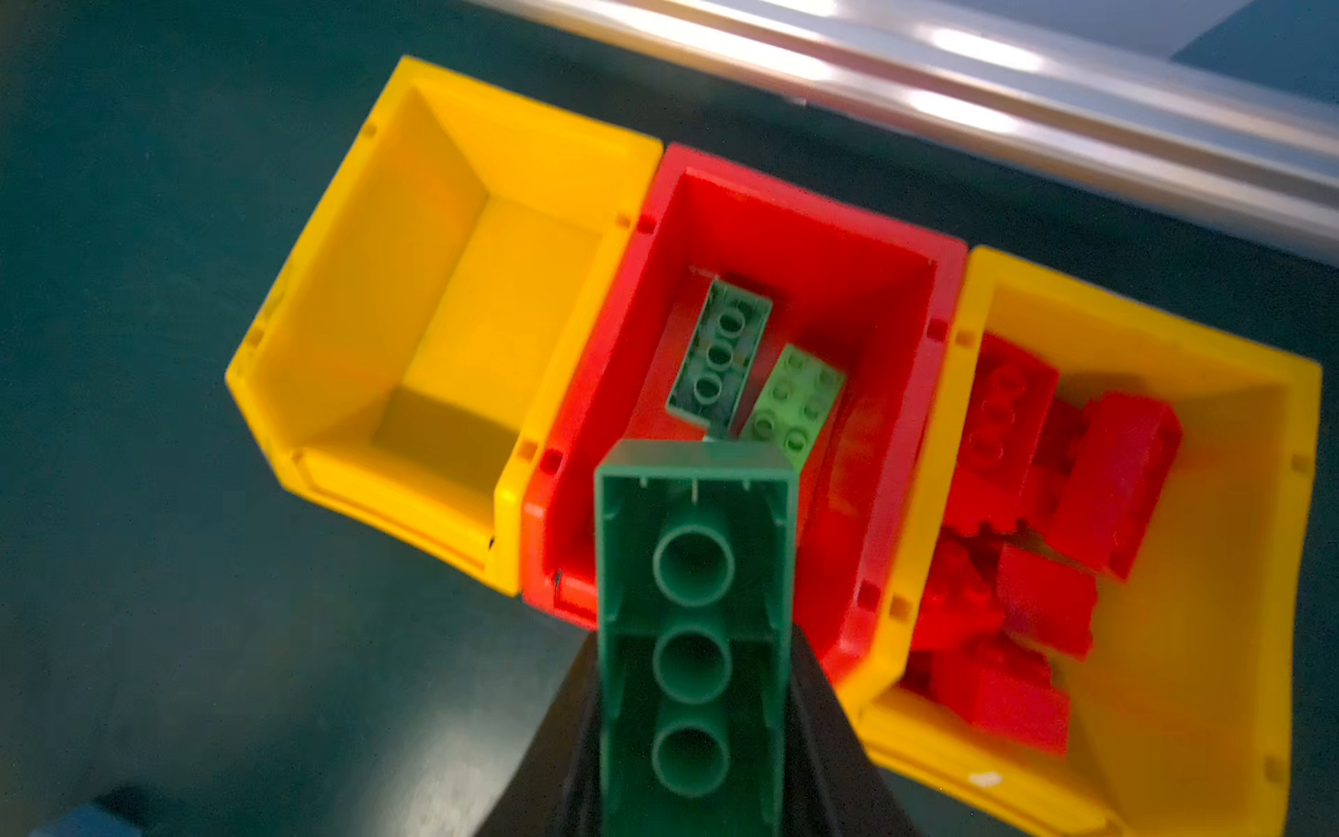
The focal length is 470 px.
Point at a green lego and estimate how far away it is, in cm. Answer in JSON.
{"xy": [694, 503], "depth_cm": 7.2}
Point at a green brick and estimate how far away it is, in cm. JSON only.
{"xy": [732, 321], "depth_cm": 22.7}
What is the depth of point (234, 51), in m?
0.299
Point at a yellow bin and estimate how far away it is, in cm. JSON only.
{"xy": [402, 367], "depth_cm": 23.9}
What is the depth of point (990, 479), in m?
0.176
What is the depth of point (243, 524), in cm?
24.1
